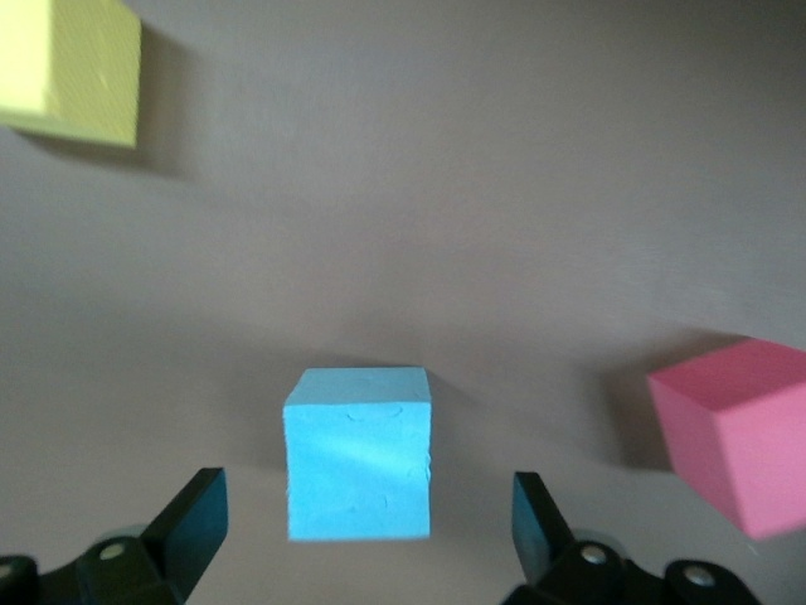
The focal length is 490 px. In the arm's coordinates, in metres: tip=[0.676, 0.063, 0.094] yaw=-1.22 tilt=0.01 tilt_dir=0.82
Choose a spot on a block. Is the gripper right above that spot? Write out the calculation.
Block: pixel (359, 454)
Going straight down, the gripper lands at: (379, 442)
Error right in the picture ≈ -0.008 m
Error up in the picture ≈ -0.005 m
Picture right, in the arm's axes = (cos(yaw), sin(yaw)) = (cos(-1.22), sin(-1.22)) = (0.344, -0.939)
Picture up, in the arm's axes = (-sin(yaw), cos(yaw)) = (0.939, 0.344)
Move = error right · picture right + error up · picture up = -0.008 · (0.344, -0.939) + (-0.005) · (0.939, 0.344) = (-0.007, 0.006) m
New position = tip + move = (0.676, 0.063) + (-0.007, 0.006) = (0.669, 0.069) m
Length of the move = √((-0.007)² + 0.006²) = 0.009 m
Lined up (within 0.02 m)? 0.009 < 0.02, so yes
